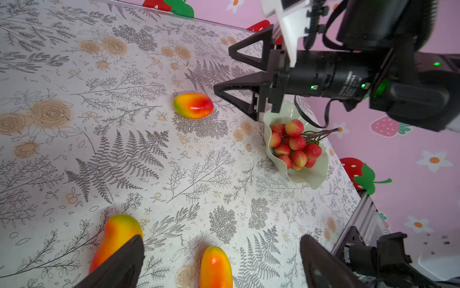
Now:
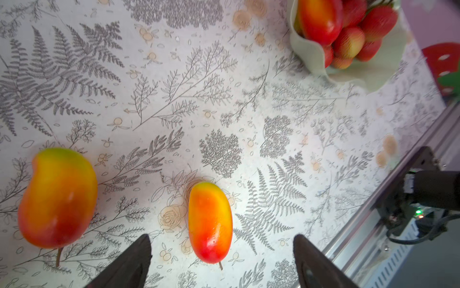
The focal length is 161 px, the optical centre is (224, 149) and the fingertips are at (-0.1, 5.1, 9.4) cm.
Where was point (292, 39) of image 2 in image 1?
[267, 150]
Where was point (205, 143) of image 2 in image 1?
[213, 215]
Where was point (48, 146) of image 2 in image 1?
[107, 211]
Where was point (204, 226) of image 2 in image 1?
[215, 283]
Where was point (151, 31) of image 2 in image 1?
[186, 138]
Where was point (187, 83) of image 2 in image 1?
[204, 172]
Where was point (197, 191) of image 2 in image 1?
[209, 252]
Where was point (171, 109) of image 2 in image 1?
[193, 189]
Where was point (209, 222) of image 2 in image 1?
[219, 279]
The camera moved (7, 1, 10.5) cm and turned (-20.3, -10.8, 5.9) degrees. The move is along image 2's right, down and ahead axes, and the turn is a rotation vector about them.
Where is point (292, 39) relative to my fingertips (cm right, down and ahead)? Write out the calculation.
In image 1: (267, 150)
Lens distortion: small, but non-square pixels can throw off triangulation
Estimated depth ≈ 22.7 cm
Right of the camera ≈ 9.7 cm
Down from the camera ≈ -14.5 cm
Offset = (right, down, depth) − fingertips = (9.7, -14.5, 22.7) − (-0.1, 5.1, 9.4) = (9.8, -19.6, 13.3) cm
Is that point where the fingertips would close? no
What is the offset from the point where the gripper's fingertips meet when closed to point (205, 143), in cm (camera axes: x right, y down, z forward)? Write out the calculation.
In image 1: (213, 215)
Lens distortion: small
Without the rotation = (213, 215) rotated by (20.3, 10.8, -5.9) degrees = (247, 154)
Shift in x = 247 − 205 = 42 px
Pixels from centre = 247 − 224 = 23 px
Depth = (focal length × move right − pixels from centre × move ahead) / shift = (161 × 7 − 23 × 10.5) / 42 = (1127 − 241.5) / 42 = 885.5 / 42 = 21.1 cm
Right of the camera = (x − centre x) × depth / focal length = (205 − 224) × 21.1 / 161 = -2.5 cm
Down from the camera = (y − centre y) × depth / focal length = (143 − 149) × 21.1 / 161 = -0.8 cm
Offset = (right, down, depth) − fingertips = (-2.5, -0.8, 21.1) − (-0.1, 5.1, 9.4) = (-2.4, -5.9, 11.7) cm
Is that point where the fingertips would close? no
